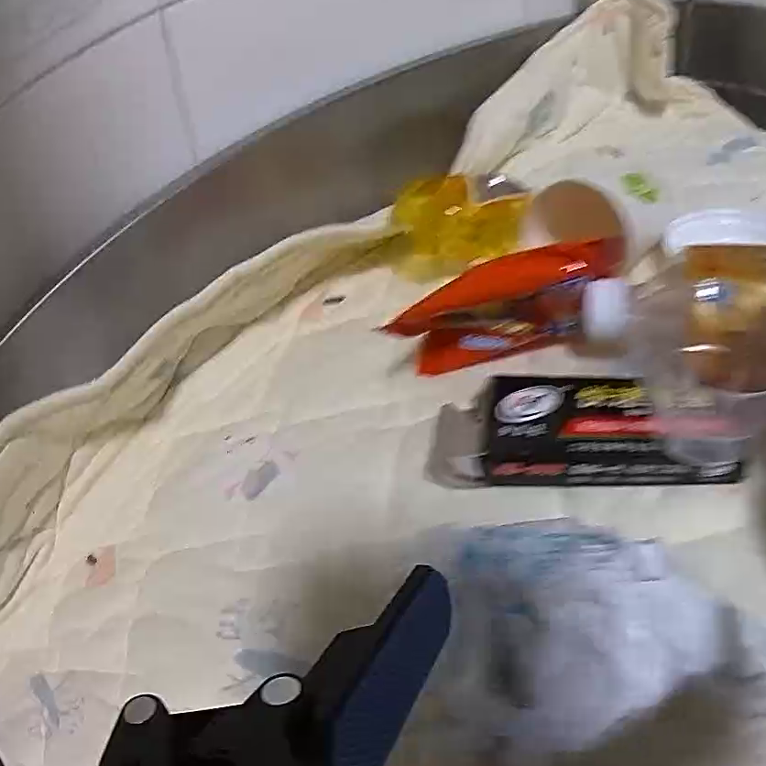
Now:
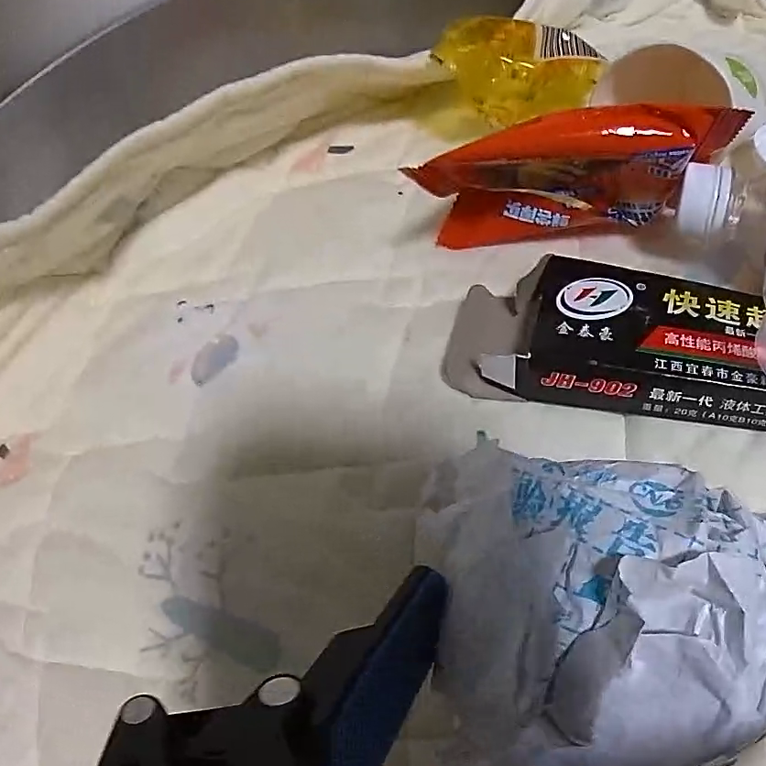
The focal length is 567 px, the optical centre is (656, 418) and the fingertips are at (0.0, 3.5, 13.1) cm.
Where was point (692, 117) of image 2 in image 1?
[579, 251]
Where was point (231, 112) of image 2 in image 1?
[242, 285]
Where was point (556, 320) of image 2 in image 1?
[497, 426]
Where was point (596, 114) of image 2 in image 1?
[509, 261]
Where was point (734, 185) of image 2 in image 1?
[632, 291]
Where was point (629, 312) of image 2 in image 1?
[558, 410]
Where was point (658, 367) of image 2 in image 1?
[577, 449]
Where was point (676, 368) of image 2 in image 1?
[591, 448]
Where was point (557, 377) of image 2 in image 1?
[505, 467]
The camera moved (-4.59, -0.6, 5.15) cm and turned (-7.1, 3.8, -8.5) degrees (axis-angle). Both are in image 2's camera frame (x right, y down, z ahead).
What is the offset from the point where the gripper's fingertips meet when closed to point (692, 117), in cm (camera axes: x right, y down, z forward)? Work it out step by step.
In image 1: (579, 251)
Lens distortion: large, but it mostly cancels out here
With the camera's turn undone = (579, 251) rotated by (7.1, -3.8, 8.5) degrees = (568, 156)
Shift in x = 568 - 692 = -124 px
Pixels from centre = 568 - 656 = -88 px
Depth = (focal length * move right - pixels from centre * move ahead) / shift = (567 * (-4.59) - (-88) * 5.15) / (-124) = (-2602.53 - (-453.2)) / (-124) = -2149.33 / (-124) = 17.3 cm
Right of the camera ≈ 1.2 cm
Down from the camera ≈ -10.2 cm
From the fingertips = (right, down, depth) - fingertips = (1.2, -10.2, 17.3) - (0.0, 3.5, 13.1) = (1.2, -13.7, 4.2) cm
Is that point where the fingertips would close? no
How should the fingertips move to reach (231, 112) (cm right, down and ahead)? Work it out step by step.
In image 1: (242, 285)
Lens distortion: too large to triangulate
Estimated depth ≈ 15.7 cm
Right of the camera ≈ -17.5 cm
Down from the camera ≈ -12.6 cm
From the fingertips = (right, down, depth) - fingertips = (-17.5, -12.6, 15.7) - (0.0, 3.5, 13.1) = (-17.5, -16.1, 2.6) cm
Is that point where the fingertips would close? no
